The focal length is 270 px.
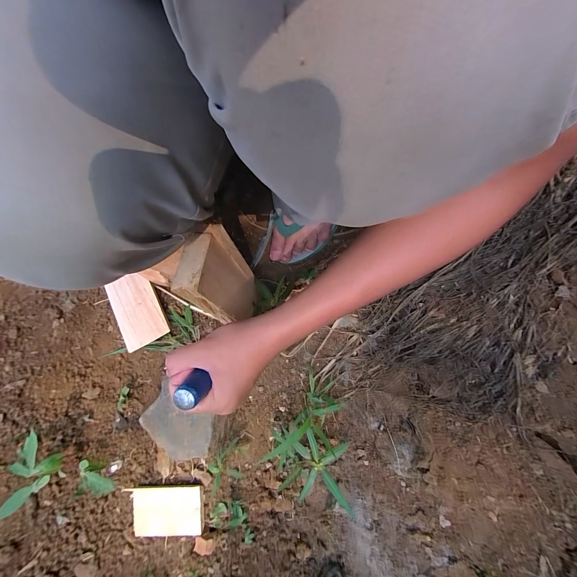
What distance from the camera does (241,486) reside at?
1.362ft

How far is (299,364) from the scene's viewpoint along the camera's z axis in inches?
17.40

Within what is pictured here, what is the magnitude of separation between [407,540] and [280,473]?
18.6cm

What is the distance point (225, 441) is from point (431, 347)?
346 mm

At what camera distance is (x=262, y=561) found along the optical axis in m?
0.395

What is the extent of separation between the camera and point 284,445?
1.169 ft

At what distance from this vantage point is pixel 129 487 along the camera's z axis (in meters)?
0.410

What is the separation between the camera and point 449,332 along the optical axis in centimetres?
35.8

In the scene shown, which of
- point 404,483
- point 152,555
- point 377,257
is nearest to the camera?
point 377,257

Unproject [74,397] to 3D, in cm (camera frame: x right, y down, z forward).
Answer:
(-33.2, 16.9, 41.3)

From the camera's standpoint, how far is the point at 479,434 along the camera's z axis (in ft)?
1.066

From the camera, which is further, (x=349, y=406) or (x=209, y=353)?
(x=349, y=406)

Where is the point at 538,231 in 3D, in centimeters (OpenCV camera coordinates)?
(31.8, -7.2, 33.9)

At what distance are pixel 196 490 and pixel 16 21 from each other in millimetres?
515

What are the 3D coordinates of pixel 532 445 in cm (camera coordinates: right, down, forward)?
(28.5, 18.3, 31.1)

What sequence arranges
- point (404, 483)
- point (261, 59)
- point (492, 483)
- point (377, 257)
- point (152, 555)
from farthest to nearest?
point (152, 555)
point (404, 483)
point (492, 483)
point (377, 257)
point (261, 59)

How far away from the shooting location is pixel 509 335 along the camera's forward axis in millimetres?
331

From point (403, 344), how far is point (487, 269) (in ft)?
0.497

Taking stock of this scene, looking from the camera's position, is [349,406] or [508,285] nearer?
[508,285]

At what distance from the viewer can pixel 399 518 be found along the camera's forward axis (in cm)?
36.0

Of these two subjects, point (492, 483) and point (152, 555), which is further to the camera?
point (152, 555)

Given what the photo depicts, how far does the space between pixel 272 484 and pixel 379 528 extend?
15.9 cm

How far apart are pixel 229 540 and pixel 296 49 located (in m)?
0.558
